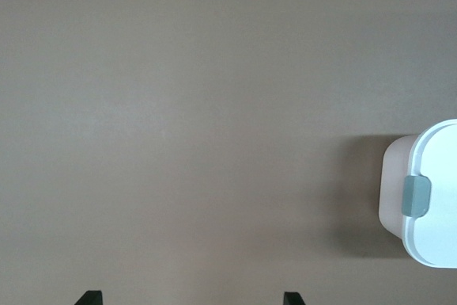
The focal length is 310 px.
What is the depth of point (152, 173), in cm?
63.7
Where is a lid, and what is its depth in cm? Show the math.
Pixel: (433, 181)
Edges: (432, 127), (432, 266)
Size in pixels = 266 - 127 = 139 px
Real size: about 22.4 cm
Distance = focal length * real size / size in pixels = 310 * 22.4 / 139 = 50.0 cm
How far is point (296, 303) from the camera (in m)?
0.13
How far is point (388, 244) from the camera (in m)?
0.65
